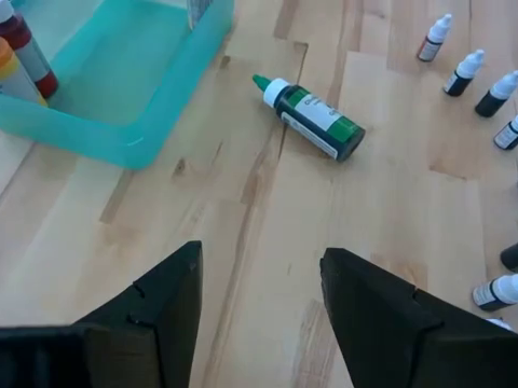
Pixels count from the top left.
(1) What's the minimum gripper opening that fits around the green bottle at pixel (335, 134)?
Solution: 3.3 cm
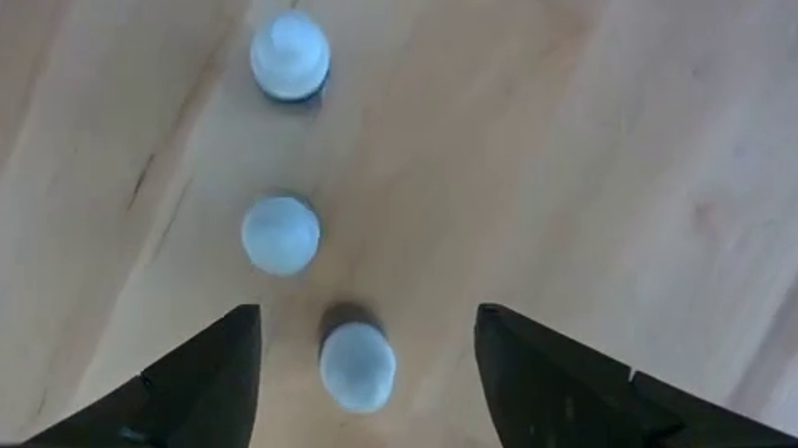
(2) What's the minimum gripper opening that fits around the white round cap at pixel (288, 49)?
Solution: 1.7 cm
